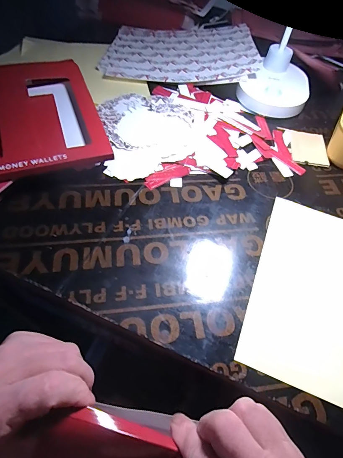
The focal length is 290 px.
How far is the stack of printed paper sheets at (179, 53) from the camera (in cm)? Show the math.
Edge pixels: (99, 61), (262, 57)
Real size ≈ 30.4 cm
Size in the image = sqrt((262 - 99)^2 + (61 - 57)^2) = 163 px
Distance from the camera = focal length * real size / size in the image = 290 * 30.4 / 163 = 54.1 cm
